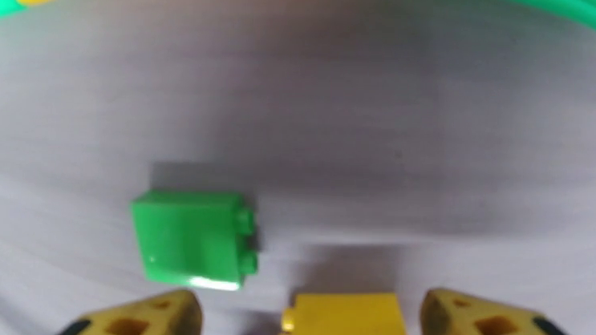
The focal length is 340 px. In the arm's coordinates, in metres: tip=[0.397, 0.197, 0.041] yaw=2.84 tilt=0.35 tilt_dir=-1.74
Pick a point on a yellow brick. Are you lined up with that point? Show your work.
Yellow brick: pixel (342, 334)
Where the gripper would land: (325, 265)
Gap right in the image ≈ 0.005 m
Gap up in the image ≈ -0.014 m
Image right, in the arm's axes = (cos(yaw), sin(yaw)) = (cos(2.84), sin(2.84)) = (-0.955, 0.297)
Image up, in the arm's axes = (-sin(yaw), cos(yaw)) = (-0.297, -0.955)
Move = gap right × image right + gap up × image up = 0.005 × (-0.955, 0.297) + (-0.014) × (-0.297, -0.955) = (-0.001, 0.015) m
Target = tip + move = (0.397, 0.197) + (-0.001, 0.015) = (0.396, 0.212) m
Distance to move = √((-0.001)² + 0.015²) = 0.015 m
Lined up (within 0.02 m)? 0.015 < 0.02, so yes
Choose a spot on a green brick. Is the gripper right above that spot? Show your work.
Green brick: pixel (193, 239)
Where the gripper would land: (325, 265)
Gap right in the image ≈ -0.044 m
Gap up in the image ≈ 0.016 m
Image right, in the arm's axes = (cos(yaw), sin(yaw)) = (cos(2.84), sin(2.84)) = (-0.955, 0.297)
Image up, in the arm's axes = (-sin(yaw), cos(yaw)) = (-0.297, -0.955)
Move = gap right × image right + gap up × image up = -0.044 × (-0.955, 0.297) + 0.016 × (-0.297, -0.955) = (0.037, -0.028) m
Target = tip + move = (0.397, 0.197) + (0.037, -0.028) = (0.434, 0.169) m
Distance to move = √(0.037² + (-0.028)²) = 0.046 m
Lined up (within 0.02 m)? 0.046 ≥ 0.02, so no
